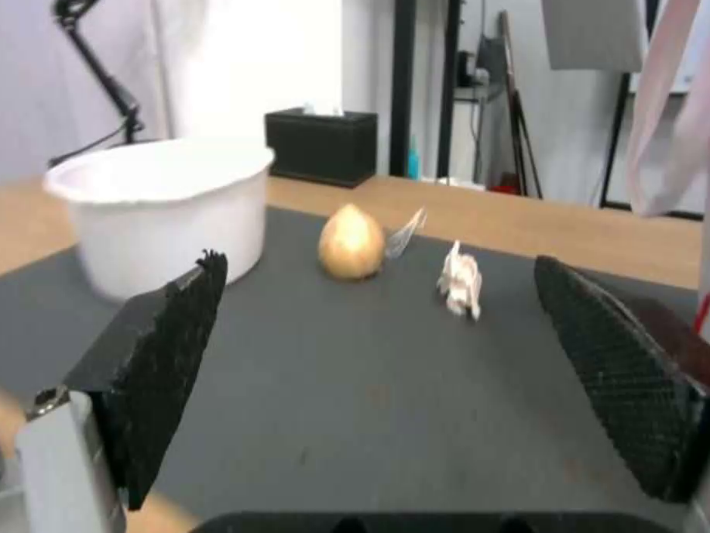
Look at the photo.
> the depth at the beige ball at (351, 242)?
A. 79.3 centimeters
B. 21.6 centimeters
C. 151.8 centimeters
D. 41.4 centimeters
D
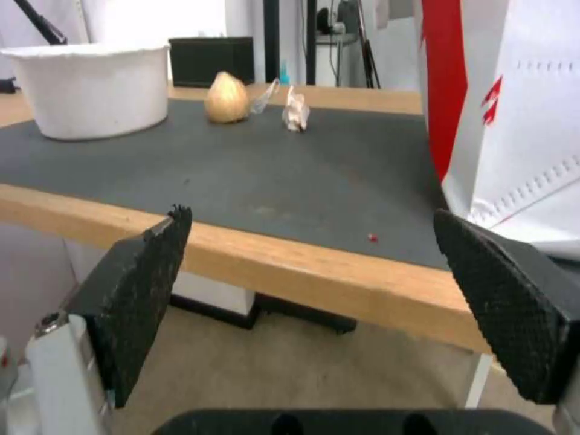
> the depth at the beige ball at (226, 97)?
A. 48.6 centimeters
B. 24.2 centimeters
A
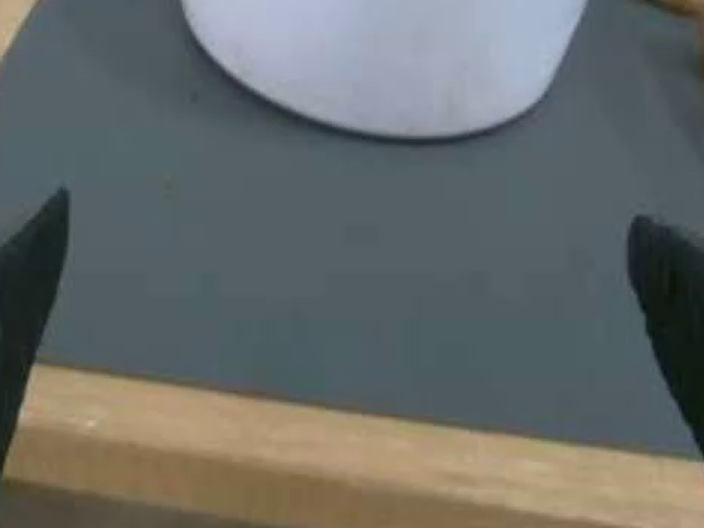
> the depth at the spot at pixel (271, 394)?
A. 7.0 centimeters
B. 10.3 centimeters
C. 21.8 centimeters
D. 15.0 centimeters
C
